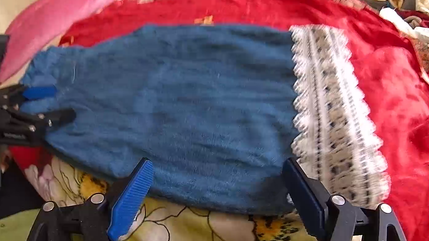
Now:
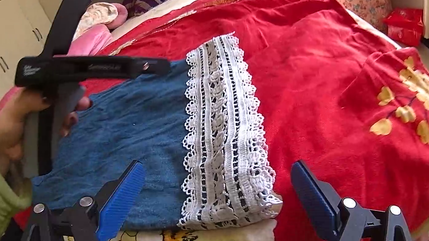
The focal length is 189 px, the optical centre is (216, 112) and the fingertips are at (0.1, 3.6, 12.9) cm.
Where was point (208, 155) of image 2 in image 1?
[323, 144]
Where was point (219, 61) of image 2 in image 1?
[330, 52]
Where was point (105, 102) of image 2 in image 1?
[173, 37]
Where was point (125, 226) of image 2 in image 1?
[198, 203]
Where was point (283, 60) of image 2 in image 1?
[374, 78]
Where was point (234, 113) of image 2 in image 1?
[352, 112]
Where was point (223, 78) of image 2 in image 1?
[336, 71]
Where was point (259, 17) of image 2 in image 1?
[350, 24]
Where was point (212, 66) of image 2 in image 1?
[321, 53]
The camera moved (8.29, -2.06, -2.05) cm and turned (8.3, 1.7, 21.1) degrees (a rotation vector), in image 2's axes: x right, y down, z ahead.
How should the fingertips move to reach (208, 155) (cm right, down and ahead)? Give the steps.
In image 1: (323, 144)
Lens distortion: too large to triangulate
Depth by eye ≈ 13.9 cm
Right of the camera = (x - centre x) × depth / focal length = (208 - 216) × 13.9 / 189 = -0.6 cm
Down from the camera = (y - centre y) × depth / focal length = (155 - 112) × 13.9 / 189 = 3.2 cm
From the fingertips = (right, down, depth) - fingertips = (-0.6, 3.2, 13.9) - (0.1, 3.6, 12.9) = (-0.7, -0.4, 1.0) cm
Between the fingers? maybe
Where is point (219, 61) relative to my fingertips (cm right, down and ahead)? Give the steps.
In image 1: (330, 52)
Lens distortion: too large to triangulate
Depth by eye ≈ 20.0 cm
Right of the camera = (x - centre x) × depth / focal length = (219 - 216) × 20.0 / 189 = 0.3 cm
Down from the camera = (y - centre y) × depth / focal length = (61 - 112) × 20.0 / 189 = -5.4 cm
From the fingertips = (right, down, depth) - fingertips = (0.3, -5.4, 20.0) - (0.1, 3.6, 12.9) = (0.2, -9.0, 7.1) cm
Between the fingers? no
